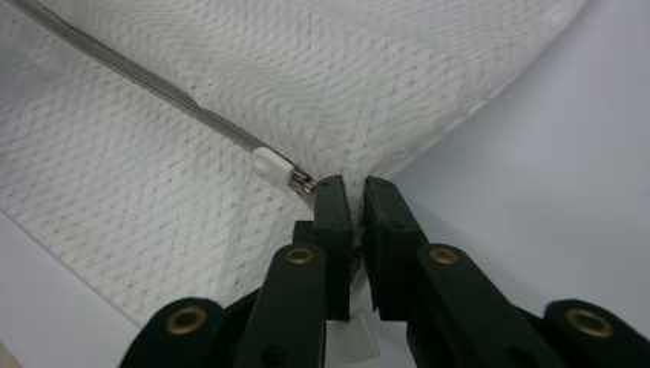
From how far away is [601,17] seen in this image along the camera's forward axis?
174mm

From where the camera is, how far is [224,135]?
15.0cm

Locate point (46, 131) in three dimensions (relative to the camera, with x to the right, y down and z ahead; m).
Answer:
(-0.139, -0.026, 0.165)

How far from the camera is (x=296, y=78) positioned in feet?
0.502

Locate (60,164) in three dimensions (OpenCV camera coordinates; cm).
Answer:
(-12.8, -0.9, 16.0)

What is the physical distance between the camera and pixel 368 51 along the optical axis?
0.148 m

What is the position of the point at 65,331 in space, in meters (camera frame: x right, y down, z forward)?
(-0.108, 0.062, 0.138)

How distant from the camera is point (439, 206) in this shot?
0.478ft

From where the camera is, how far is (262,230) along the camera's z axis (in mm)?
124

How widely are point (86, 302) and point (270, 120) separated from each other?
0.110 meters

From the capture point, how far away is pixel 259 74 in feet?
0.505

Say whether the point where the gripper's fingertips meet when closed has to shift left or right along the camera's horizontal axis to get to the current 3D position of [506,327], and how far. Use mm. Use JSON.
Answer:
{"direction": "right", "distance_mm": 19}

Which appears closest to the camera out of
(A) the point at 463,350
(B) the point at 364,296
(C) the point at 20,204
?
(A) the point at 463,350

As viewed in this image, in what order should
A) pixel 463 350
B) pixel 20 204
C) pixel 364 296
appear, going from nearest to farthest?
pixel 463 350 → pixel 364 296 → pixel 20 204

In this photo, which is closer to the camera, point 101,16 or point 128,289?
point 128,289

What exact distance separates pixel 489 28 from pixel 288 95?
0.106m

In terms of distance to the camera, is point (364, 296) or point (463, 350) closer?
point (463, 350)

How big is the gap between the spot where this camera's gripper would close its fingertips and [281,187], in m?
0.031

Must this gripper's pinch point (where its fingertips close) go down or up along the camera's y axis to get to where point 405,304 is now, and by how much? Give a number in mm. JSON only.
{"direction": "down", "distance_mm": 21}

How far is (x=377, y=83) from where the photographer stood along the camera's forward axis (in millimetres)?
134

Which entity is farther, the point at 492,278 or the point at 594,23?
the point at 594,23

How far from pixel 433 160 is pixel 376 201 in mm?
79

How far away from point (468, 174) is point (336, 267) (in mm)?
99

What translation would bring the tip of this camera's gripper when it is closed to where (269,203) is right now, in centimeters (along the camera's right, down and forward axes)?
(-3.0, 0.1, 1.6)

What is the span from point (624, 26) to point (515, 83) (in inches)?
2.67

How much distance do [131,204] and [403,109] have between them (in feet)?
0.399

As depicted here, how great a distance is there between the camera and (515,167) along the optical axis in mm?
149
